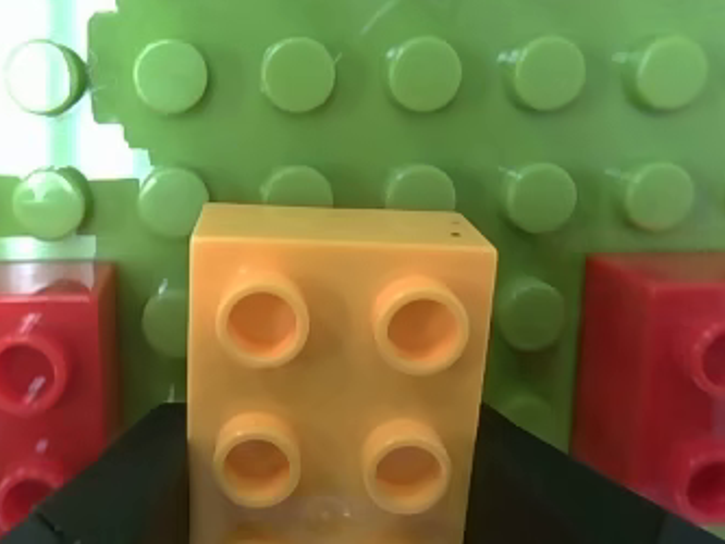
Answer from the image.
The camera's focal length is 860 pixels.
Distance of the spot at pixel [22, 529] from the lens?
The camera is 2.6 in from the spot at pixel [22, 529].

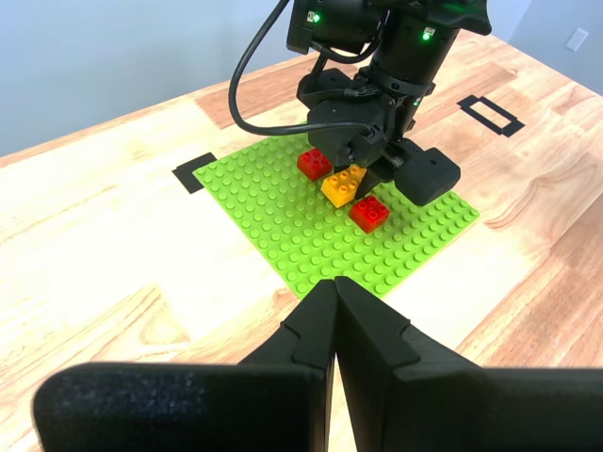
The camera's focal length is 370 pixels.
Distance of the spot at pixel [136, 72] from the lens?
The camera is 39.4 in from the spot at pixel [136, 72].

